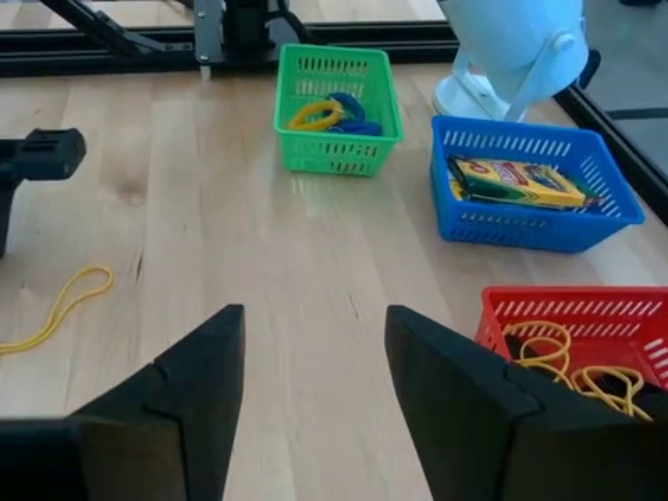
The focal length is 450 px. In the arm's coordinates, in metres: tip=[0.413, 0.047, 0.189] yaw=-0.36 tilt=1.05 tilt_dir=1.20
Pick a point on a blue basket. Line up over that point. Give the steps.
Blue basket: pixel (569, 230)
Where the gripper would land: (288, 499)
Error right in the image ≈ 0.228 m
Error up in the image ≈ 0.189 m
Image right, in the arm's axes = (cos(yaw), sin(yaw)) = (cos(-0.36), sin(-0.36)) = (0.936, -0.352)
Image up, in the arm's axes = (-sin(yaw), cos(yaw)) = (0.352, 0.936)
Move = error right × image right + error up × image up = 0.228 × (0.936, -0.352) + 0.189 × (0.352, 0.936) = (0.280, 0.097) m
Goal = tip + move = (0.413, 0.047) + (0.280, 0.097) = (0.693, 0.144) m
Length of the move = √(0.280² + 0.097²) = 0.296 m
Lined up before the move (within 0.02 m)? 0.296 ≥ 0.02, so no
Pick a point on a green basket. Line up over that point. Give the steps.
Green basket: pixel (319, 70)
Where the gripper would land: (288, 499)
Error right in the image ≈ 0.035 m
Error up in the image ≈ 0.413 m
Image right, in the arm's axes = (cos(yaw), sin(yaw)) = (cos(-0.36), sin(-0.36)) = (0.936, -0.352)
Image up, in the arm's axes = (-sin(yaw), cos(yaw)) = (0.352, 0.936)
Move = error right × image right + error up × image up = 0.035 × (0.936, -0.352) + 0.413 × (0.352, 0.936) = (0.178, 0.374) m
Goal = tip + move = (0.413, 0.047) + (0.178, 0.374) = (0.591, 0.421) m
Length of the move = √(0.178² + 0.374²) = 0.414 m
Lined up before the move (within 0.02 m)? 0.414 ≥ 0.02, so no
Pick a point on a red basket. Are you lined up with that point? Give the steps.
Red basket: pixel (647, 329)
Where the gripper would land: (288, 499)
Error right in the image ≈ 0.261 m
Error up in the image ≈ 0.109 m
Image right, in the arm's axes = (cos(yaw), sin(yaw)) = (cos(-0.36), sin(-0.36)) = (0.936, -0.352)
Image up, in the arm's axes = (-sin(yaw), cos(yaw)) = (0.352, 0.936)
Move = error right × image right + error up × image up = 0.261 × (0.936, -0.352) + 0.109 × (0.352, 0.936) = (0.283, 0.010) m
Goal = tip + move = (0.413, 0.047) + (0.283, 0.010) = (0.696, 0.057) m
Length of the move = √(0.283² + 0.010²) = 0.283 m
Lined up (within 0.02 m)? 0.283 ≥ 0.02, so no
